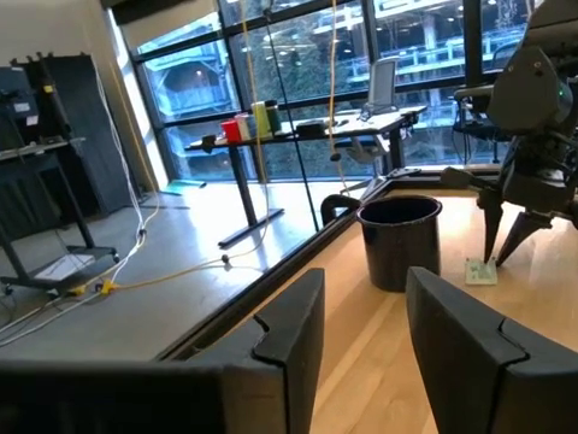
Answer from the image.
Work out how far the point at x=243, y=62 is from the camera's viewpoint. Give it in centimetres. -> Maybe 368.1 centimetres.
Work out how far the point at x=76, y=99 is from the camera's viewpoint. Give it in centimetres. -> Maybe 383.1 centimetres.
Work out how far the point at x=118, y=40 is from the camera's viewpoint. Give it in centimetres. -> Maybe 413.9 centimetres.
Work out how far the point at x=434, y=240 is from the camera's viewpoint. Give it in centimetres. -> Maybe 42.7 centimetres.
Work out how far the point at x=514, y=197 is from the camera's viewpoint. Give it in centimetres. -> Maybe 38.2 centimetres.
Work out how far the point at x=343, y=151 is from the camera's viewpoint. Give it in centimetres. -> Maybe 266.6 centimetres.
